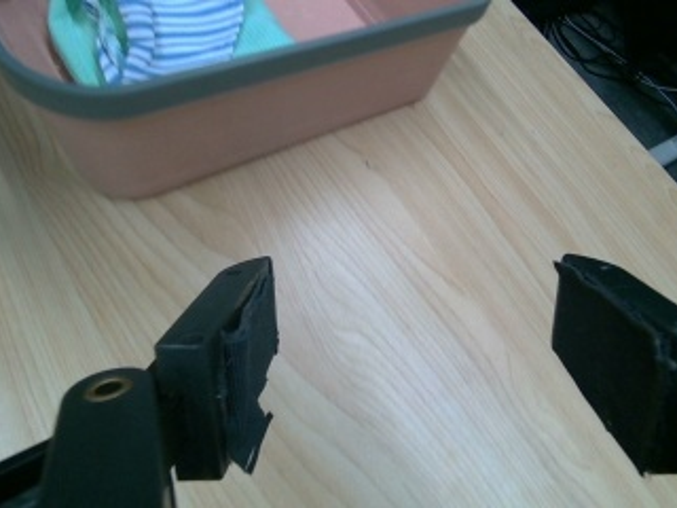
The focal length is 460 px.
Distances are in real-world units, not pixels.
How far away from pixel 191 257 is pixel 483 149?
8.65 inches

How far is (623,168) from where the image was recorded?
1.190 feet

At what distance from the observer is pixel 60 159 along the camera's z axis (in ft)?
0.860

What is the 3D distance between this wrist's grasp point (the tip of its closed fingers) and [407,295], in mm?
161

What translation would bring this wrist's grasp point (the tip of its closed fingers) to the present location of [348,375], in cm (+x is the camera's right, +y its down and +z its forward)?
(-1.3, 5.5, 13.0)

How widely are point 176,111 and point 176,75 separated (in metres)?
0.020

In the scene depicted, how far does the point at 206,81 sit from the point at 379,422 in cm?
18.0

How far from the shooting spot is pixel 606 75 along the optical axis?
157.2cm

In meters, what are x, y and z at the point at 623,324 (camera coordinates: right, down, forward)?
(0.047, 0.012, 0.072)

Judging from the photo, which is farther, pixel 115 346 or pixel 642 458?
pixel 115 346

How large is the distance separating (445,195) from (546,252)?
8.1cm

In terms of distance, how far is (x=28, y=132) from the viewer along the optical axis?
26.5cm

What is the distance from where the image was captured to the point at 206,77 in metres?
0.196

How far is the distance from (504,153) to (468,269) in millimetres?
111

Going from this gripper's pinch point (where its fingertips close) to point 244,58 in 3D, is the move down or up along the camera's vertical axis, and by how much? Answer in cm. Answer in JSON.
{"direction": "up", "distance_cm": 9.4}

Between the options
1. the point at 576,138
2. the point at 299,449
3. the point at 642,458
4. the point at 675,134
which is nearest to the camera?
the point at 642,458

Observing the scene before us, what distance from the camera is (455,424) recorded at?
242 millimetres

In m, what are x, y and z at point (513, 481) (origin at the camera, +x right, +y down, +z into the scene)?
(0.092, 0.120, 0.234)

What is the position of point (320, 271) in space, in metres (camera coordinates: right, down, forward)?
(-0.010, 0.010, 0.265)

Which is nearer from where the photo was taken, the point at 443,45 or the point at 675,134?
the point at 443,45

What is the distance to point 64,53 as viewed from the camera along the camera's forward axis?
0.278 meters

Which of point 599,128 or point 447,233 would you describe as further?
point 599,128

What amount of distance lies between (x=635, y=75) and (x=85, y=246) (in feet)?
6.026

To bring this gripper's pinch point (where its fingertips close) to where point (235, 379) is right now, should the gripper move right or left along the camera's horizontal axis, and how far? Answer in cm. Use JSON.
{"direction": "left", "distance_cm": 3.5}

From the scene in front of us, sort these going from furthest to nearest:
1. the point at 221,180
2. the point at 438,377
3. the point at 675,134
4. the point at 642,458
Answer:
the point at 675,134
the point at 221,180
the point at 438,377
the point at 642,458

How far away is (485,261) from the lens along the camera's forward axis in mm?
292

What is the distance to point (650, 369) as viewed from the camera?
0.065 meters
